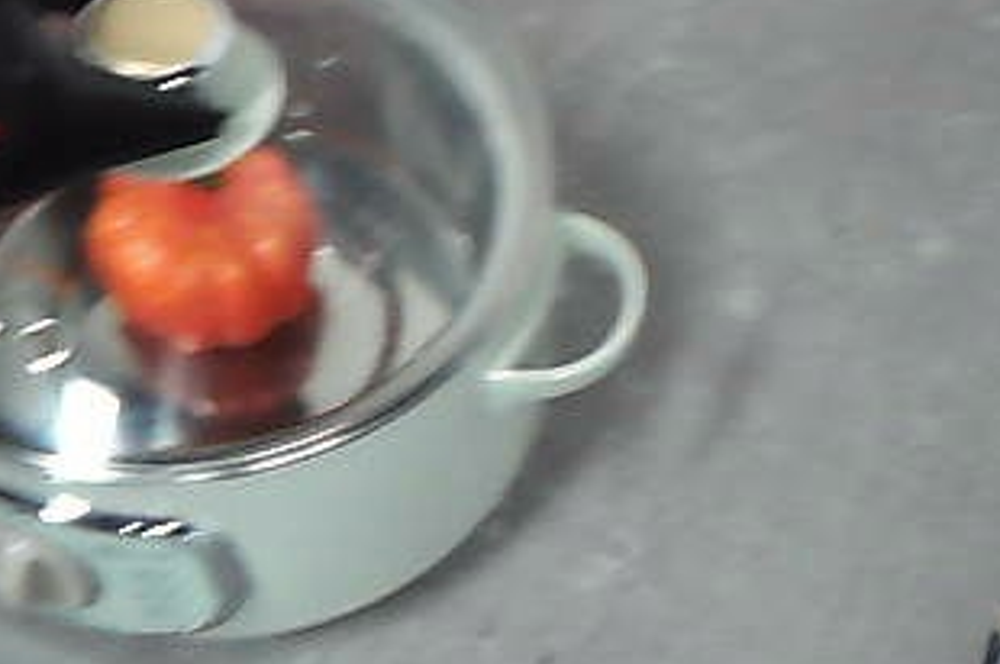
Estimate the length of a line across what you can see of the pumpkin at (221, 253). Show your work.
Physical span ≈ 7.9 cm
Opposite edges: (94, 278), (316, 235)
Apparent span = √((316 − 94)² + (278 − 235)²) = 226 px
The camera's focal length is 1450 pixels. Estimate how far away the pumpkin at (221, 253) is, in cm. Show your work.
Depth = focal length × physical span / apparent span = 1450 × 7.9 / 226 = 50.7 cm
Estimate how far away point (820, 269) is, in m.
0.629
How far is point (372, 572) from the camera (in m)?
0.492
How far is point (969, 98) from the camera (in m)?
0.684
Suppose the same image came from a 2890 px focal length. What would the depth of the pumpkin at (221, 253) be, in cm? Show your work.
Depth = focal length × physical span / apparent span = 2890 × 7.9 / 226 = 101.0 cm
